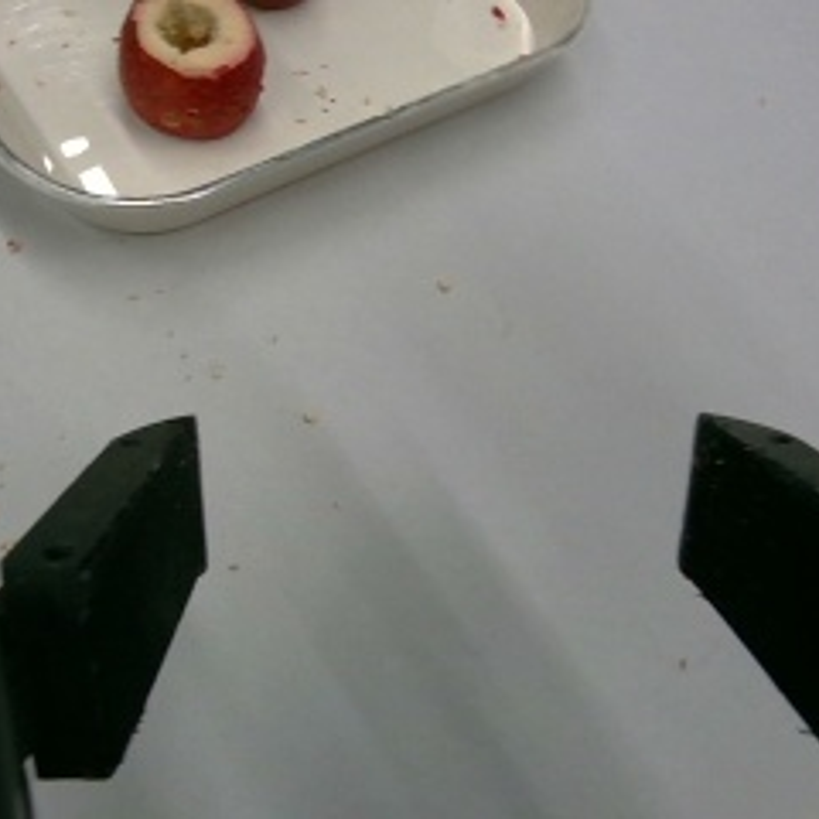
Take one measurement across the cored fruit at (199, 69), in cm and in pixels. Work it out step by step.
Physical span ≈ 2.8 cm
Edge pixels: (121, 69), (261, 69)
Apparent span = 261 - 121 = 140 px
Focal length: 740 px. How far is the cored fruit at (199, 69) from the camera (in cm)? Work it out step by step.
Distance from the camera = focal length × physical span / apparent span = 740 × 2.8 / 140 = 14.8 cm
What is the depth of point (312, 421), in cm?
14.7
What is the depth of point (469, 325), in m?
0.163
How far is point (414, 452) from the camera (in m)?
0.149
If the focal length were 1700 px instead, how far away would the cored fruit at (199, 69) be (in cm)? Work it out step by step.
Distance from the camera = focal length × physical span / apparent span = 1700 × 2.8 / 140 = 34.0 cm
